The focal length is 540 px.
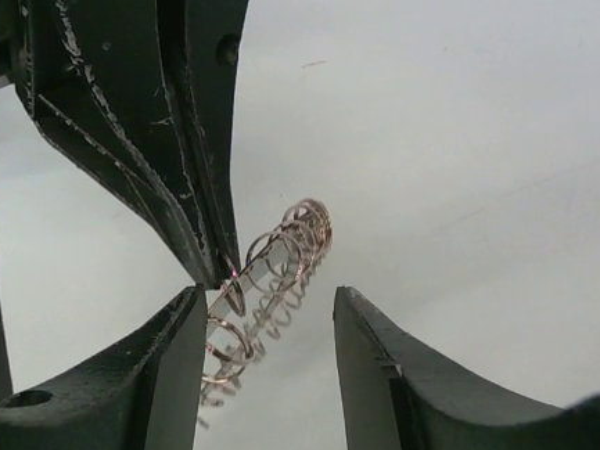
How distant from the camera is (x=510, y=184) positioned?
1.683 ft

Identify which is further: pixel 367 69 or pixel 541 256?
pixel 367 69

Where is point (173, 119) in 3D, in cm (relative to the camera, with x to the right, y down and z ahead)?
(-3.3, -2.8, 14.1)

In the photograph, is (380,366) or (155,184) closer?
(380,366)

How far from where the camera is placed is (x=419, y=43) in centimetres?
58.0

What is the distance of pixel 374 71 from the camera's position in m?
0.551

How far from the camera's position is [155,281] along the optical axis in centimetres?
41.1

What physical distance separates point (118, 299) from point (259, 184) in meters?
0.153

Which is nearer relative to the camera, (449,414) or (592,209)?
(449,414)

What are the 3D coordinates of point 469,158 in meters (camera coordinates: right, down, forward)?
(0.159, -0.063, 0.520)

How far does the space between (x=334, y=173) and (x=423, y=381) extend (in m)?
0.411

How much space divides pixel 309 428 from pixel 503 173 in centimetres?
30.0

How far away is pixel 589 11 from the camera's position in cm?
64.6

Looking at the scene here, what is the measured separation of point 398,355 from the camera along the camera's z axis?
0.095 meters

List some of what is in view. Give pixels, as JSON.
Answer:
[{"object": "keyring", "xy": [275, 263]}]

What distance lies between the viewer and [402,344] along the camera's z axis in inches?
3.99

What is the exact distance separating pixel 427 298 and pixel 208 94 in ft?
1.124

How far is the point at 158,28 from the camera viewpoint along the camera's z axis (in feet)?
0.427
